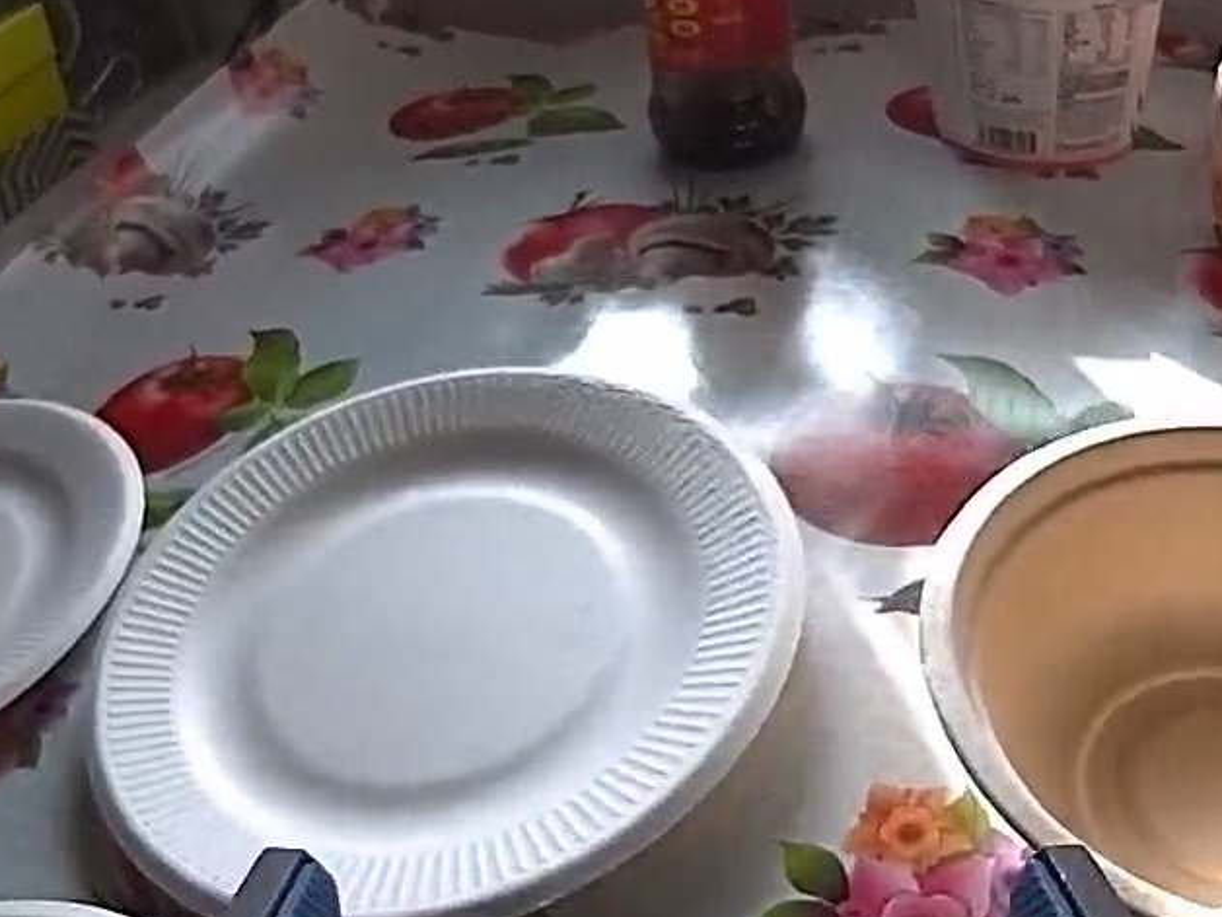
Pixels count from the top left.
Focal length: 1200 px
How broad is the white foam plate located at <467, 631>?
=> 0.173 m
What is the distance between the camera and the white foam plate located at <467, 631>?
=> 0.289 m
